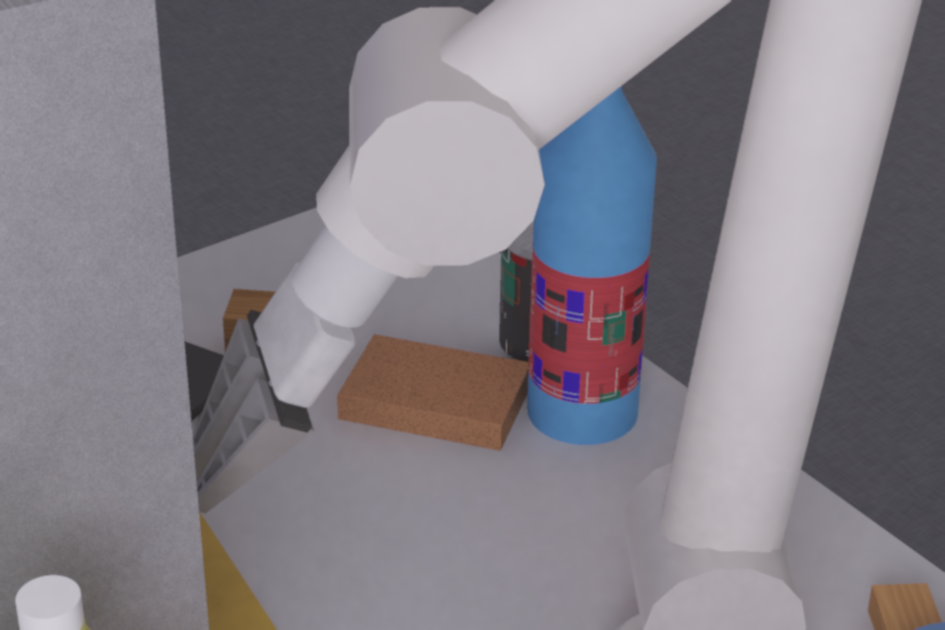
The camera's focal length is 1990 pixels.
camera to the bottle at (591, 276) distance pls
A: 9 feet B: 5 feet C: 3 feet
B
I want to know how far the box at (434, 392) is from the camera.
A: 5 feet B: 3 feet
A
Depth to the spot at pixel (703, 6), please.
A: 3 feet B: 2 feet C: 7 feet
A
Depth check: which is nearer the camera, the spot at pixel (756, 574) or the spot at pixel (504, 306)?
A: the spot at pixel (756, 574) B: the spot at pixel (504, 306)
A
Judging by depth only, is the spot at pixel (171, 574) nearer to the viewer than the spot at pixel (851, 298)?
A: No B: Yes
B
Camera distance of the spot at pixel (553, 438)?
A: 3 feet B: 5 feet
B
